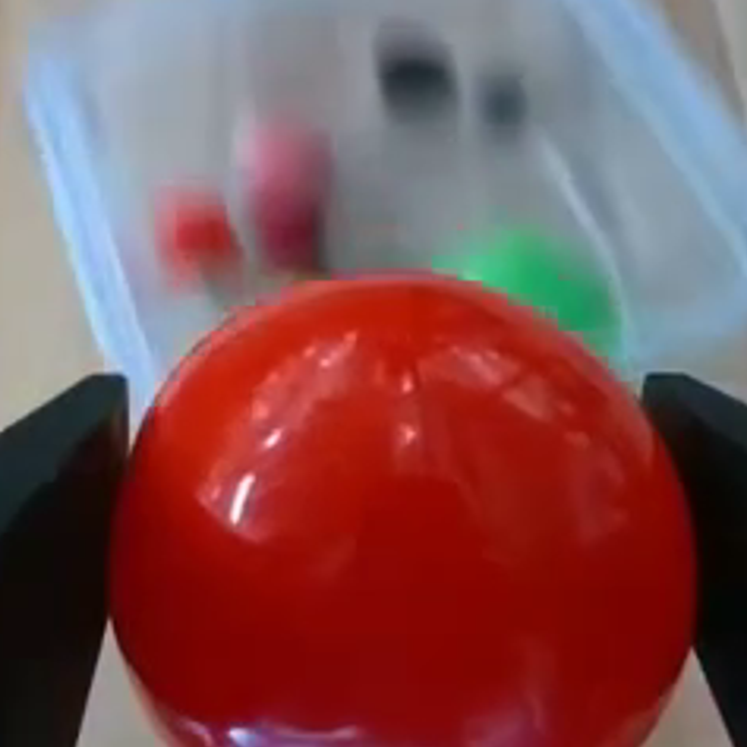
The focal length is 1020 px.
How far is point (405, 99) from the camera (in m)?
0.363
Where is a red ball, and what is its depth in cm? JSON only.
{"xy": [408, 578], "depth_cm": 8.1}
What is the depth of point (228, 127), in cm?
36.8
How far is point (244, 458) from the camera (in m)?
0.085
